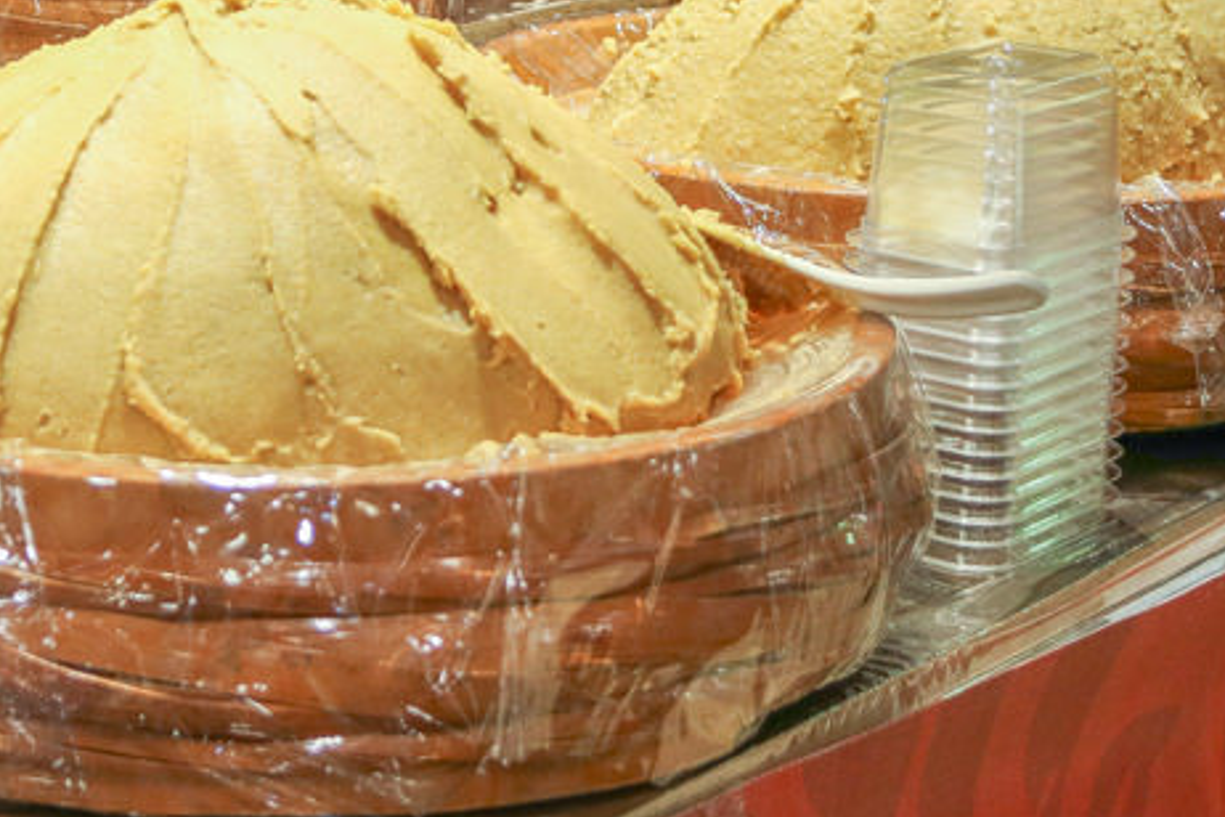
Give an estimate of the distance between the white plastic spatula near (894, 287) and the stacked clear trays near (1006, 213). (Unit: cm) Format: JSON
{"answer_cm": 8}
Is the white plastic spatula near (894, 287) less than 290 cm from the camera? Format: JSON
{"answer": true}
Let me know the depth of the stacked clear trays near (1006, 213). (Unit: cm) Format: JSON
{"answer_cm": 171}
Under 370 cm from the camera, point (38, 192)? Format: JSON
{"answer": true}
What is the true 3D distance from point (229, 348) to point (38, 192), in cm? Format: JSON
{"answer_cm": 11}
